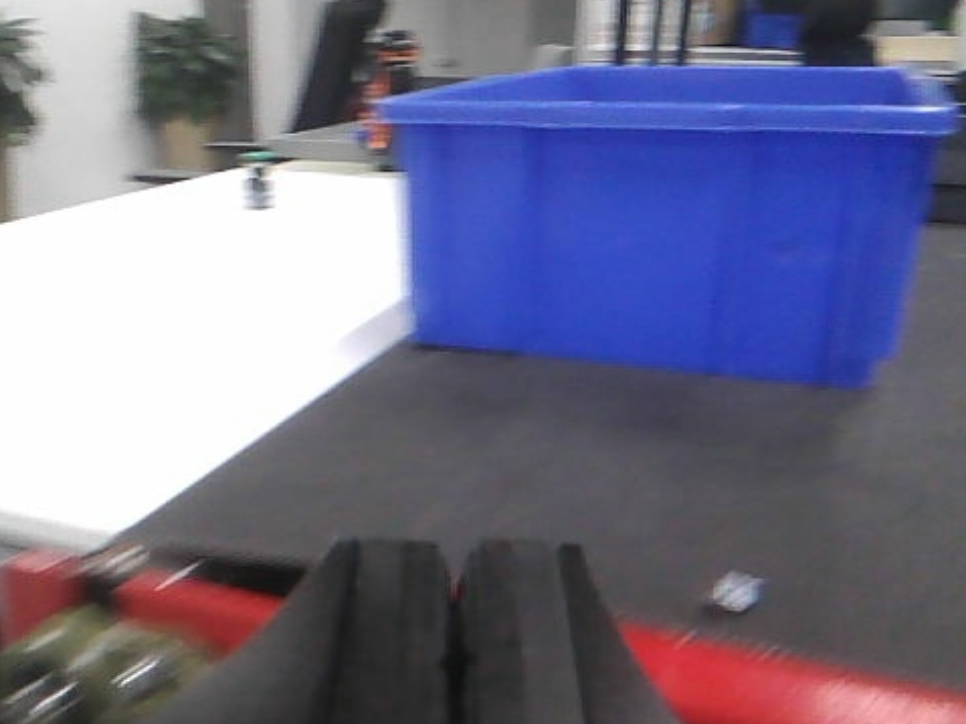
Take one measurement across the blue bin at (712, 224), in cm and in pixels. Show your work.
Physical span ≈ 31.6 cm
Edges: (411, 220), (918, 228)
Span in the image = √((918 − 411)² + (228 − 220)²) = 507 px
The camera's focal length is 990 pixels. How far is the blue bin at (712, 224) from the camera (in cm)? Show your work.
Distance from the camera = focal length × physical span ÷ span in the image = 990 × 31.6 ÷ 507 = 61.7 cm
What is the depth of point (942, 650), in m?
0.380
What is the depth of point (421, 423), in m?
0.592
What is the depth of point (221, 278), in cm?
96.3
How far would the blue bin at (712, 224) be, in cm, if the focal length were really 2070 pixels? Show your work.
Distance from the camera = focal length × physical span ÷ span in the image = 2070 × 31.6 ÷ 507 = 129.0 cm
